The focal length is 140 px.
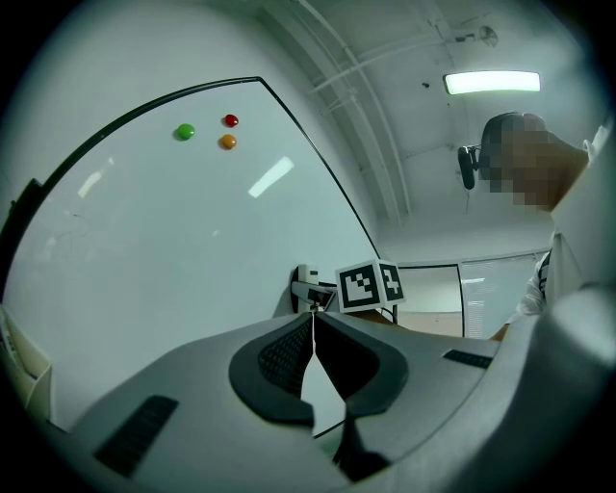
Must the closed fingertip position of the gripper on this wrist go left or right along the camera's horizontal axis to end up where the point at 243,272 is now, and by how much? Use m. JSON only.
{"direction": "left", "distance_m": 0.117}

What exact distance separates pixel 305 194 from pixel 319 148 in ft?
3.607

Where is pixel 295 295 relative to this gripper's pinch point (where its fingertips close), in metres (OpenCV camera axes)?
(-0.037, 0.053, 0.186)

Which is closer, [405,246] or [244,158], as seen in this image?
[244,158]

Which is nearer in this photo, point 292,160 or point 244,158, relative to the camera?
point 244,158

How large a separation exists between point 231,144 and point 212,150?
1.55 inches

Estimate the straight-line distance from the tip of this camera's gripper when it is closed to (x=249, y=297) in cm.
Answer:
16.8

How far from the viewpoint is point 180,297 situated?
0.503ft

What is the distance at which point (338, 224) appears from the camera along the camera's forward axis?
0.495m

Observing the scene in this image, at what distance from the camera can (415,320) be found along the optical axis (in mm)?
2890

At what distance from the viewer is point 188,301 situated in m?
0.160

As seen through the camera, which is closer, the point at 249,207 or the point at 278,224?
the point at 249,207

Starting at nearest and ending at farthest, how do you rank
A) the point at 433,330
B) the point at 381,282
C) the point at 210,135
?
the point at 381,282
the point at 210,135
the point at 433,330

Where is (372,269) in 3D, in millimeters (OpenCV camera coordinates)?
(83, 32, 181)

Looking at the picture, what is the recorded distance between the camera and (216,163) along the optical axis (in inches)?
8.18

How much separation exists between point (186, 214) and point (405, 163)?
2.664 metres

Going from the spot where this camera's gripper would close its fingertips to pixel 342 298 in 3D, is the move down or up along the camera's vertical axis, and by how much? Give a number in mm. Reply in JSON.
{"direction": "down", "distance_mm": 22}

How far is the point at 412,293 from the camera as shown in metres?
2.430

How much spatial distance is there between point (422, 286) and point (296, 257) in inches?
113.01

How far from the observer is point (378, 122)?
149.9cm

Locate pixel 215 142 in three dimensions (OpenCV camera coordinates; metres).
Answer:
(-0.170, -0.187, 0.205)

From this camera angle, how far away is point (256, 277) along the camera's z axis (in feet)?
0.812

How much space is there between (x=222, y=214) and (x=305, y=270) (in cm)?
19.0

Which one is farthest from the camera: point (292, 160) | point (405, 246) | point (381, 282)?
point (405, 246)

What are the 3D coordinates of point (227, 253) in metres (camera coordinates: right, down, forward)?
(-0.129, 0.014, 0.215)

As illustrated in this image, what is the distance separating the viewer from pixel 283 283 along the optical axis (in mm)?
292

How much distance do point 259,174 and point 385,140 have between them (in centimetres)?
225.7
